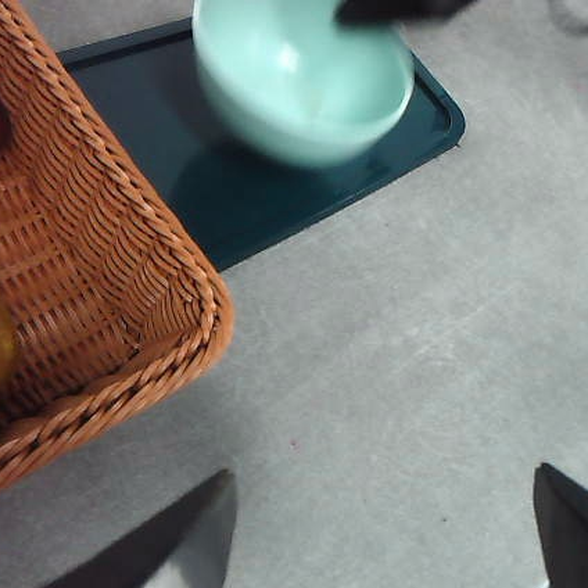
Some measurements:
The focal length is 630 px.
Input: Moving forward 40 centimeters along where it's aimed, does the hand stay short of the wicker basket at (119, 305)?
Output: no
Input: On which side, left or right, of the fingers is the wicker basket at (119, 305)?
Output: left
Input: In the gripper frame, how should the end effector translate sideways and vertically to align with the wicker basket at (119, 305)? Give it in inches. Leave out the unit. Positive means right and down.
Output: -5.3, 1.1
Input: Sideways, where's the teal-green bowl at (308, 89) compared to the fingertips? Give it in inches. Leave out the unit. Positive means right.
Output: -2.1
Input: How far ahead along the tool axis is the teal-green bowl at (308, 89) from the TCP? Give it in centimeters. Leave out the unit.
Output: 33.4
